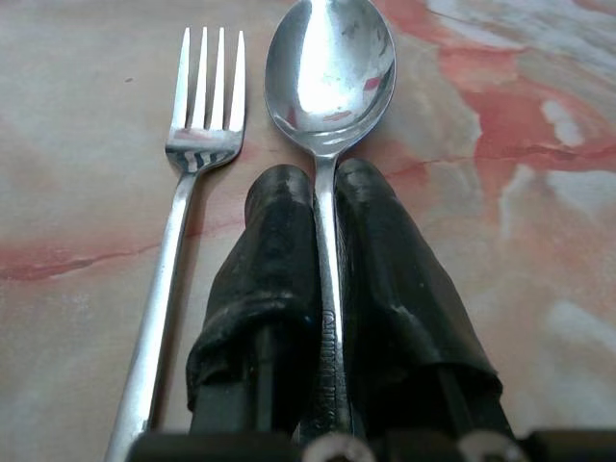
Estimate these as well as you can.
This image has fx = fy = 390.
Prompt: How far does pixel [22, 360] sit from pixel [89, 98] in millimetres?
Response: 96

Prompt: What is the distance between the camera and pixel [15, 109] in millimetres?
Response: 135

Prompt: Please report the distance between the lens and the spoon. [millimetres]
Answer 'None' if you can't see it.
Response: 130

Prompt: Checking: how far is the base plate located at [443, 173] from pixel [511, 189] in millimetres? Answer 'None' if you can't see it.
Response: None

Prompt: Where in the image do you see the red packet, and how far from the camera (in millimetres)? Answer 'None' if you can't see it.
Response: None

